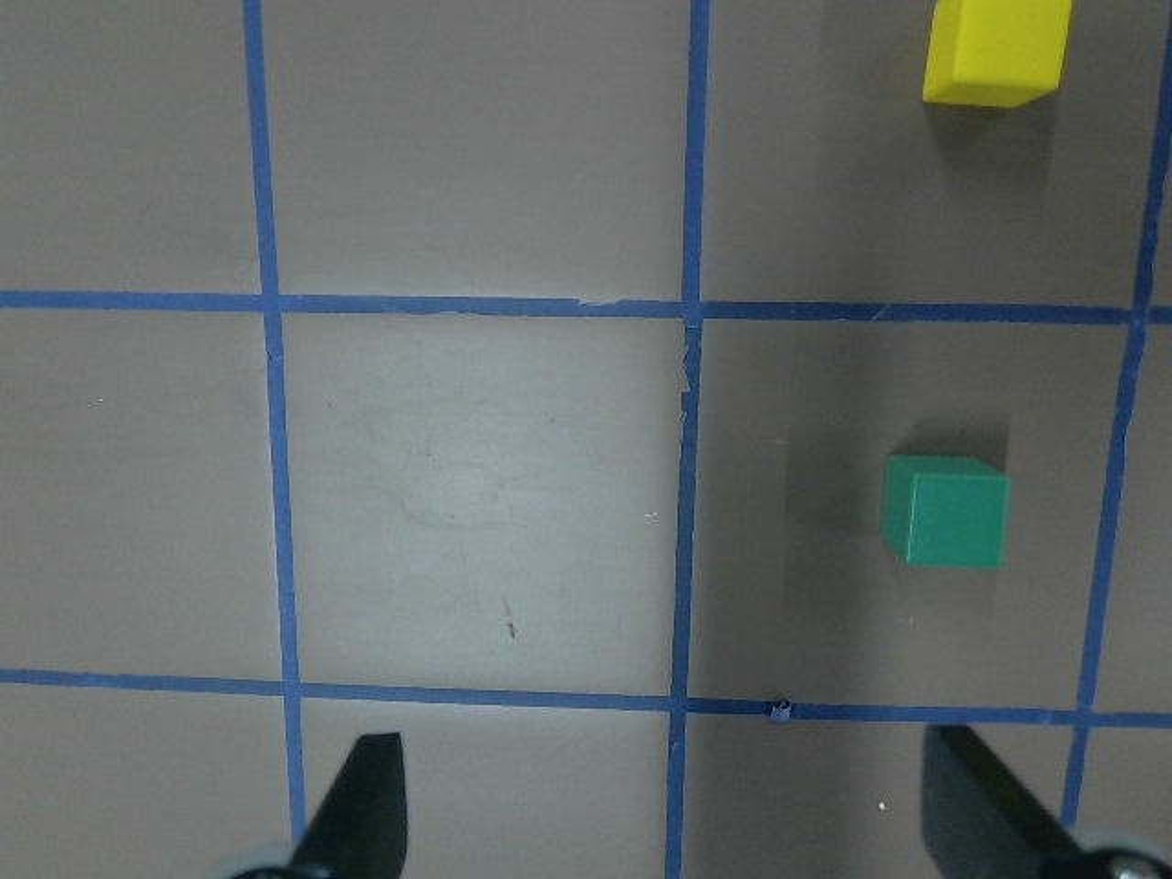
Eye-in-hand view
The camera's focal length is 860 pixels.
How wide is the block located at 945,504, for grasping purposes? Maybe 6.3 cm.
